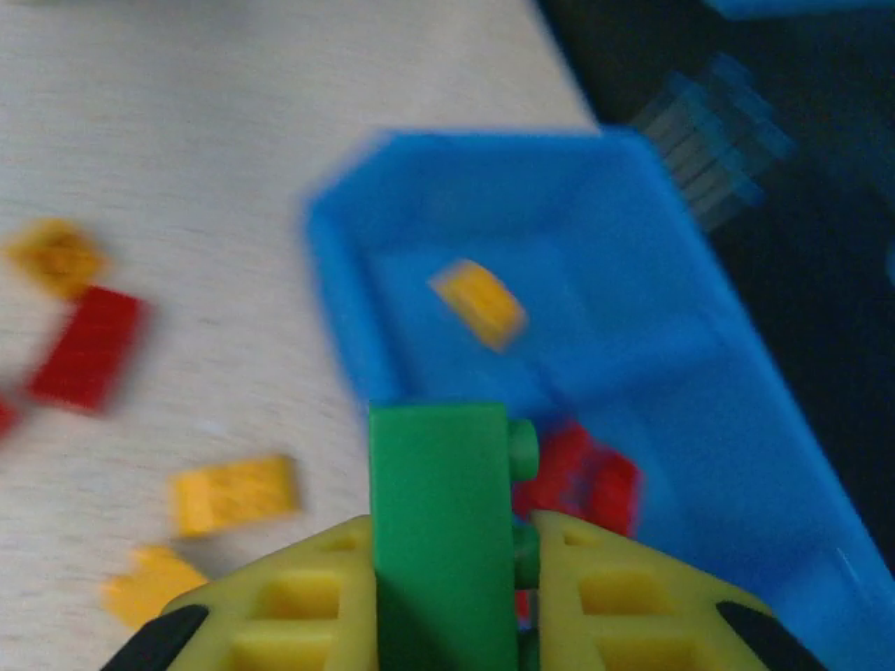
(1) real length of the single yellow lego at (478, 302) (metres)? No need to be exact. Number only.
Solution: 0.07
(2) How do the single yellow lego at (478, 302) and the green lego at (441, 537) compare, which is closer to the camera?
Solution: green lego
(3) Is the single yellow lego at (478, 302)'s width under 0.09m? Yes or no?
Solution: Yes.
